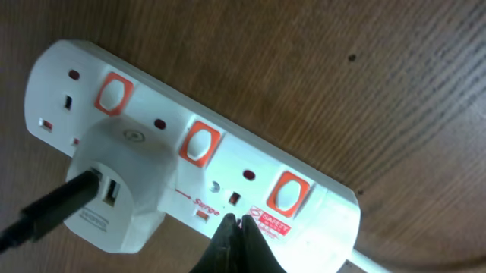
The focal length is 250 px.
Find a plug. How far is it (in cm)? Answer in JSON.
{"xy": [122, 152], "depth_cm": 10.6}
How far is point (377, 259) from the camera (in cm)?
15.9
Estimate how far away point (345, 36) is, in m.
0.123
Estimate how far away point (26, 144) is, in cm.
19.5
